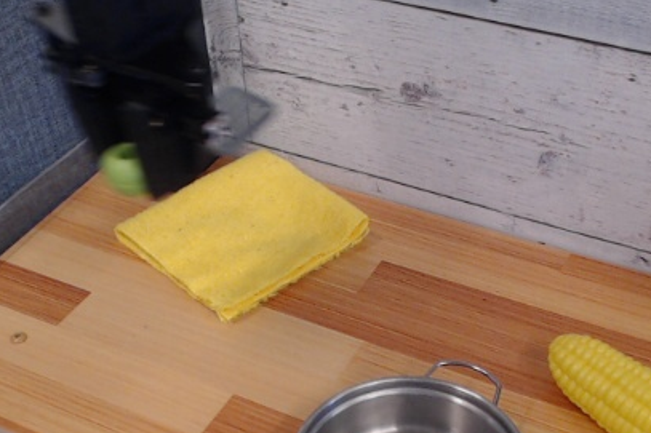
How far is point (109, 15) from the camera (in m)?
0.360
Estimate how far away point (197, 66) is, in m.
0.370
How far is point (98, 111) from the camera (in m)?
0.413
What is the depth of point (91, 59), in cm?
37.9
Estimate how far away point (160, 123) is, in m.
0.384
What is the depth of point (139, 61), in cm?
37.5
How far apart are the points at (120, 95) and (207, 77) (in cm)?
5.5
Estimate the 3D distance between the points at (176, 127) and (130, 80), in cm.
3.2
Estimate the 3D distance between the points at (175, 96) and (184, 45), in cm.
2.0
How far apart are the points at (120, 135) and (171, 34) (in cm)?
6.0
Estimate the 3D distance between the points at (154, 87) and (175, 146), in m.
0.032
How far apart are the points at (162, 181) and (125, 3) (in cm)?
7.3
